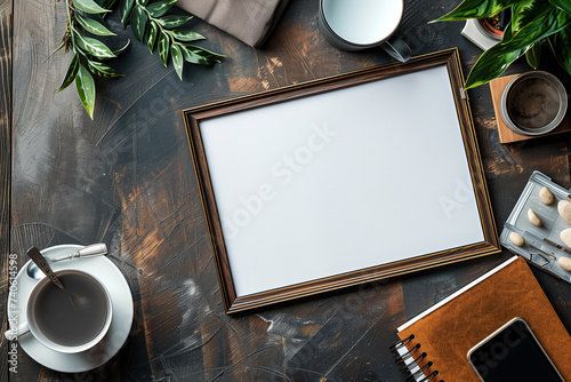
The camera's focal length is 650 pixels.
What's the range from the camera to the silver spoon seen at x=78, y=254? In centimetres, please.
Maybe 76.3 centimetres.
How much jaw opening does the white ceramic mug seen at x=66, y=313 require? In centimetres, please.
Somewhere near 9.6 centimetres.
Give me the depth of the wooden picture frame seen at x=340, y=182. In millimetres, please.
Roughly 787 millimetres from the viewpoint.
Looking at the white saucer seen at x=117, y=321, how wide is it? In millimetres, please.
I'd estimate 141 millimetres.
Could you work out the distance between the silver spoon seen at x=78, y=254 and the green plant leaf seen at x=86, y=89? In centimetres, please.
I'd say 19.6 centimetres.
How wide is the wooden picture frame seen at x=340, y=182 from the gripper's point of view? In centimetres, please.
The wooden picture frame seen at x=340, y=182: about 33.6 centimetres.
